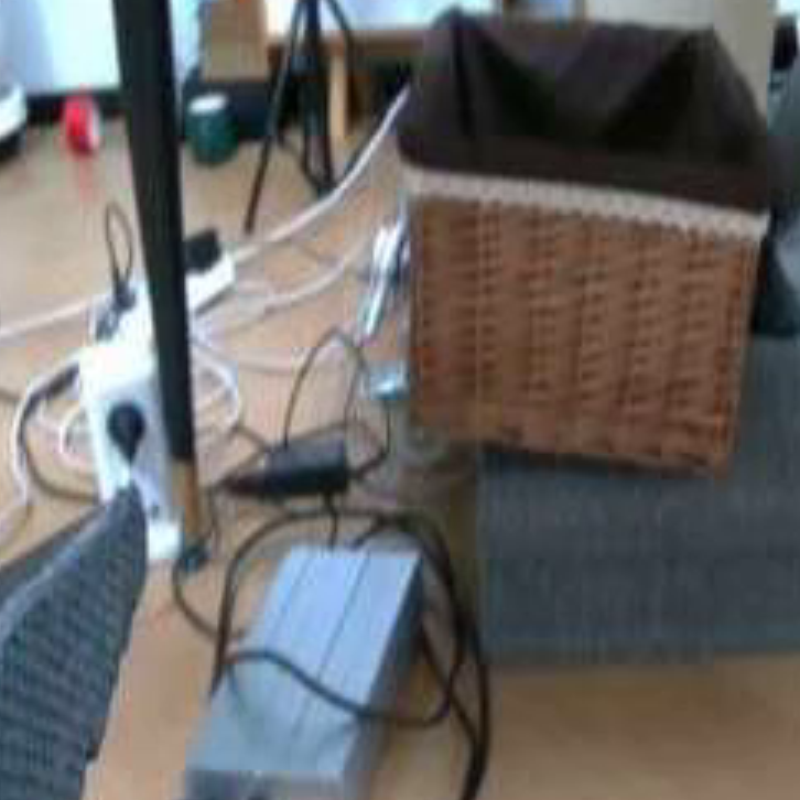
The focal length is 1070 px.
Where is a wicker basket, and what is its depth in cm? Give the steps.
Position in the image: (580, 309)
Edges: (414, 299), (745, 342)
Span in the image = sqrt((745 - 414)^2 + (342 - 299)^2) = 334 px
Physical span: about 28.4 cm
Distance = focal length * physical span / span in the image = 1070 * 28.4 / 334 = 91.0 cm
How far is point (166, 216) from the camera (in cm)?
93.9
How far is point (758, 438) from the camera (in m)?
1.002
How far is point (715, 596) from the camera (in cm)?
93.9
